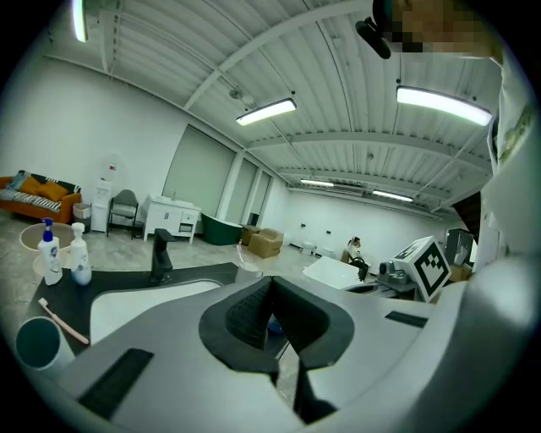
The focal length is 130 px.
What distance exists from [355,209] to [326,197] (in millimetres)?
1333

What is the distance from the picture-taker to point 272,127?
8.586 feet

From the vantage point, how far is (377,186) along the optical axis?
3.747m

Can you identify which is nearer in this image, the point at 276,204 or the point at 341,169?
the point at 341,169

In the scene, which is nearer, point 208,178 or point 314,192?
point 208,178

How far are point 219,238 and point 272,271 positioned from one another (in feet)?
5.022

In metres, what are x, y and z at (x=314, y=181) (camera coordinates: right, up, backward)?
(1.619, 1.259, -4.503)

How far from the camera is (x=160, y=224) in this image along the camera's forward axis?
79.10 inches

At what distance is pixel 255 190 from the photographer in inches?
180.26

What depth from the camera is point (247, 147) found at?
3.567m

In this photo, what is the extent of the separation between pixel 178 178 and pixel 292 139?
2.857 m

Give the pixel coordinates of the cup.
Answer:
(38, 342)

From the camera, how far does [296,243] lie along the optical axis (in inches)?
226.90

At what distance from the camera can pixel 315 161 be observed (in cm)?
370.4

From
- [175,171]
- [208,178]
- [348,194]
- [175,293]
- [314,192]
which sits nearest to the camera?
[175,293]

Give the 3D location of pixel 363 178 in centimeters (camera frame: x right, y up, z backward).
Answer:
(289.6, 116.9, -339.8)

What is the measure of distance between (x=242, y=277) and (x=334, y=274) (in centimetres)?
229.9

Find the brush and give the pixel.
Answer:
(62, 323)

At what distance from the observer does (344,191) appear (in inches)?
184.11
